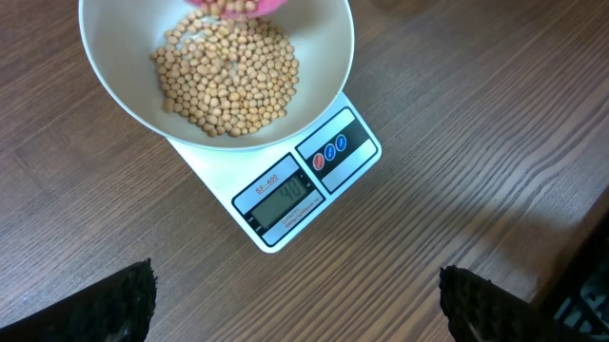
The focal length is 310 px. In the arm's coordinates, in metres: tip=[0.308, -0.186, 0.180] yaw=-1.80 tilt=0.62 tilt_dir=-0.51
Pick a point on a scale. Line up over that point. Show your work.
Scale: at (284, 205)
Where the gripper would land: (263, 238)
Offset right in the image ≈ 0.018 m
Offset up in the image ≈ 0.029 m
Image right, in the arm's axes = (cos(yaw), sin(yaw)) = (cos(-1.80), sin(-1.80)) = (-0.227, -0.974)
Image up, in the arm's axes = (-sin(yaw), cos(yaw)) = (0.974, -0.227)
Move = offset right × image right + offset up × image up = 0.018 × (-0.227, -0.974) + 0.029 × (0.974, -0.227) = (0.024, -0.024) m
New position = tip + move = (0.308, -0.186) + (0.024, -0.024) = (0.332, -0.210) m
Distance to move = √(0.024² + (-0.024)²) = 0.034 m
Lined up before the move (within 0.02 m)? 0.034 ≥ 0.02, so no
